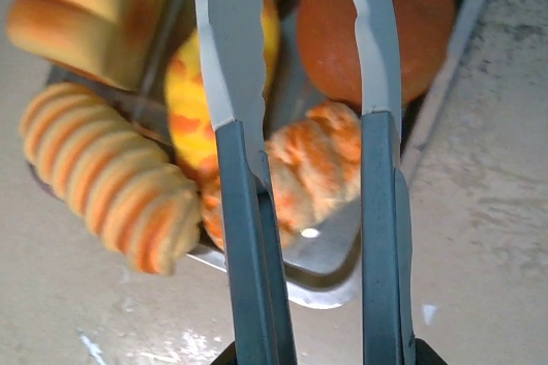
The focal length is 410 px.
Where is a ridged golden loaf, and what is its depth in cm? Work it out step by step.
Position in the image: (110, 183)
Edges: (74, 213), (149, 138)
Span in pixels = sqrt((149 - 74)^2 + (213 - 138)^2) = 106 px
Actual span ≈ 6.4 cm
Depth = focal length * actual span / span in pixels = 410 * 6.4 / 106 = 24.8 cm
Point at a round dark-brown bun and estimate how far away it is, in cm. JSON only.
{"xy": [425, 28], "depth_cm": 21.7}
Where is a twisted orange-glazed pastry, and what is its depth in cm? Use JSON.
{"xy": [316, 166], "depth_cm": 22.3}
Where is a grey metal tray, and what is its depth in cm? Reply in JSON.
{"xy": [332, 280], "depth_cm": 27.0}
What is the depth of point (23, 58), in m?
0.294
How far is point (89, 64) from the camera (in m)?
0.222
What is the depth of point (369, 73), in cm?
9.6
